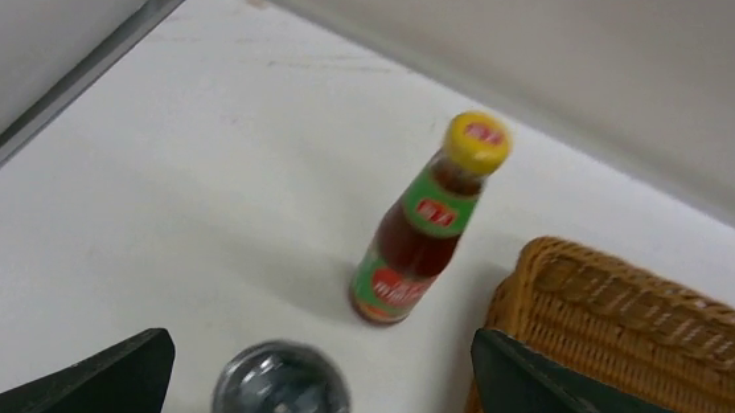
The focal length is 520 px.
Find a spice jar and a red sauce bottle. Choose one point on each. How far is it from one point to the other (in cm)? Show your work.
Spice jar: pixel (280, 405), depth: about 22.9 cm
Red sauce bottle: pixel (421, 229), depth: about 30.2 cm
Gap across the image: about 11.3 cm
Depth gap = 30.2 - 22.9 = 7.3 cm
Distance = sqrt(gap across the image^2 + depth gap^2) = sqrt(11.3^2 + 7.3^2) = 13.5 cm
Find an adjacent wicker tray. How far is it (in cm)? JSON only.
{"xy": [629, 328], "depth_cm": 44.2}
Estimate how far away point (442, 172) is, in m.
0.270
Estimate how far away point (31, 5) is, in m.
0.440
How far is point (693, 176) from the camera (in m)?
0.560
